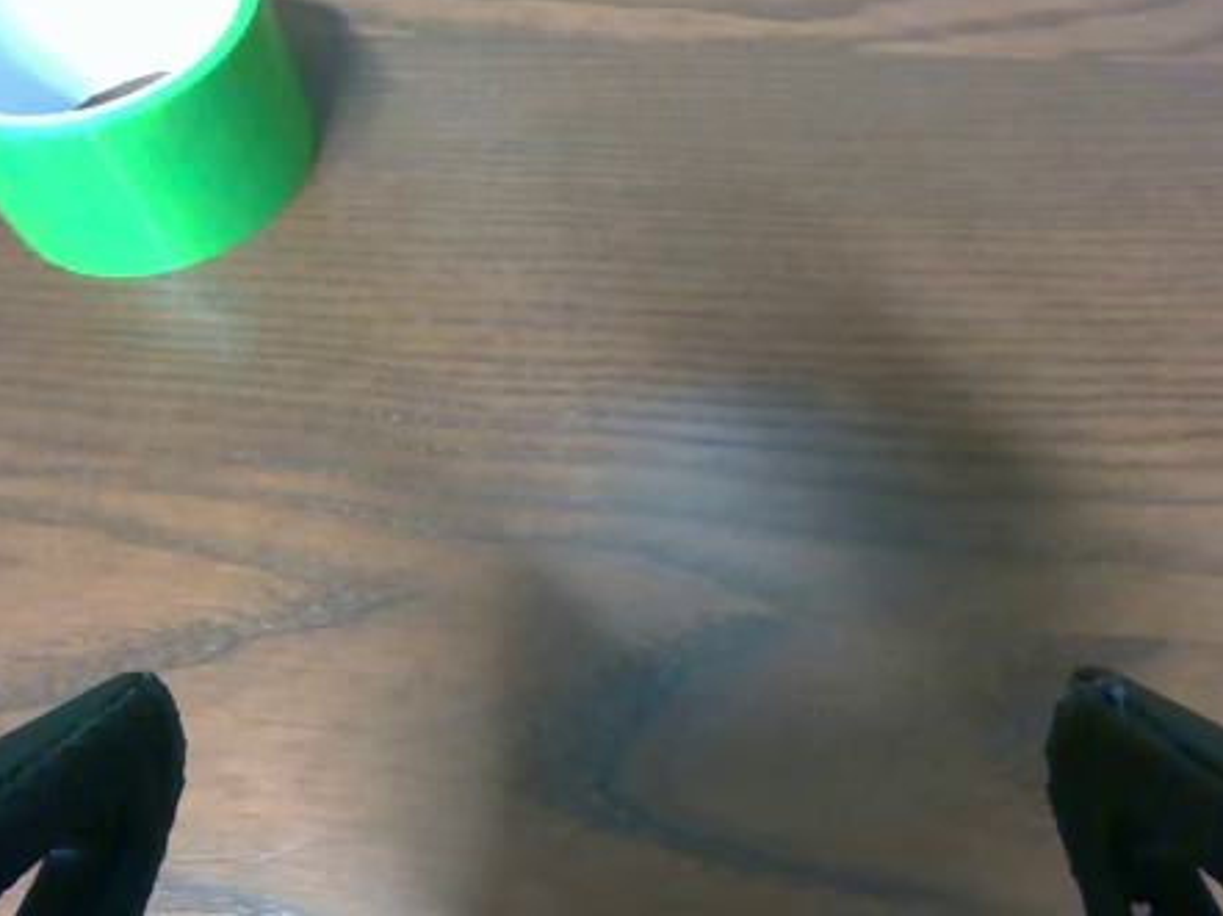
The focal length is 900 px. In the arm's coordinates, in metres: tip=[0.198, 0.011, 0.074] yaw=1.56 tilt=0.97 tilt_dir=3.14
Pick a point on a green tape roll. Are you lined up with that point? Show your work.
Green tape roll: pixel (89, 62)
Going straight down, the gripper lands at: (615, 837)
Error right in the picture: about -0.153 m
Error up in the picture: about 0.203 m
Picture right, in the arm's axes = (cos(yaw), sin(yaw)) = (cos(1.56), sin(1.56)) = (0.011, 1.000)
Picture up, in the arm's axes = (-sin(yaw), cos(yaw)) = (-1.000, 0.011)
Move = error right * picture right + error up * picture up = -0.153 * (0.011, 1.000) + 0.203 * (-1.000, 0.011) = (-0.205, -0.151) m
New position = tip + move = (0.198, 0.011) + (-0.205, -0.151) = (-0.007, -0.140) m
Distance to move = sqrt((-0.205)^2 + (-0.151)^2) = 0.255 m
Lined up (within 0.02 m)? 0.255 >= 0.02, so no
